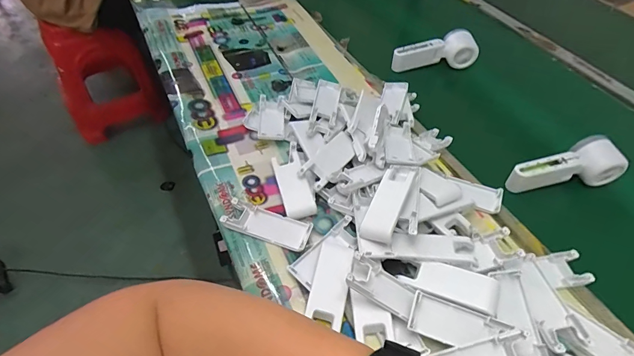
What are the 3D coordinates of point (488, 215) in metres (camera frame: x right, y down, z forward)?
(0.224, 0.049, 0.478)

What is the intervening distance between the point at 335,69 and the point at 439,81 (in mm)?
236

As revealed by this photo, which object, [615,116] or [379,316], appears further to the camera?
[615,116]

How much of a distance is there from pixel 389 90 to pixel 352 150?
6.51 inches

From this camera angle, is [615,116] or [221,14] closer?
[615,116]

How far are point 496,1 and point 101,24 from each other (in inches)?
53.50

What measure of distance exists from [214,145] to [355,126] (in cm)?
20.7

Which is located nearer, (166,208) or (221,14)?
(221,14)

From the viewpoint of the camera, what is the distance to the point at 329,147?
1.643 feet

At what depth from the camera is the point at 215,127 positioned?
0.563 metres

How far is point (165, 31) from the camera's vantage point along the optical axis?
2.396 ft

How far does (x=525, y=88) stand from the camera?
0.738m

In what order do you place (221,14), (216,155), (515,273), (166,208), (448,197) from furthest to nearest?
(166,208)
(221,14)
(216,155)
(448,197)
(515,273)

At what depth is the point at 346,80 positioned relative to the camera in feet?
2.126

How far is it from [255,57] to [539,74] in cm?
56.0

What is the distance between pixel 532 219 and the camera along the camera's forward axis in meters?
0.587

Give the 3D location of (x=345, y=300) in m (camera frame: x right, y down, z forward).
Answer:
(0.030, 0.128, 0.381)

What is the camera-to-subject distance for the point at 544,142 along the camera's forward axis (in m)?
0.745

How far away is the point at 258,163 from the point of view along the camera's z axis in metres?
0.518

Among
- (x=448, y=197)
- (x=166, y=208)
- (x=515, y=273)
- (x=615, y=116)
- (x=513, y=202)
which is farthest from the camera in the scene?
(x=166, y=208)

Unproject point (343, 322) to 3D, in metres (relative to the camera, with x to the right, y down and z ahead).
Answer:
(0.028, 0.149, 0.376)

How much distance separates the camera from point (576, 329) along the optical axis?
0.363 metres

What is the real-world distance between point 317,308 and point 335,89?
0.366m
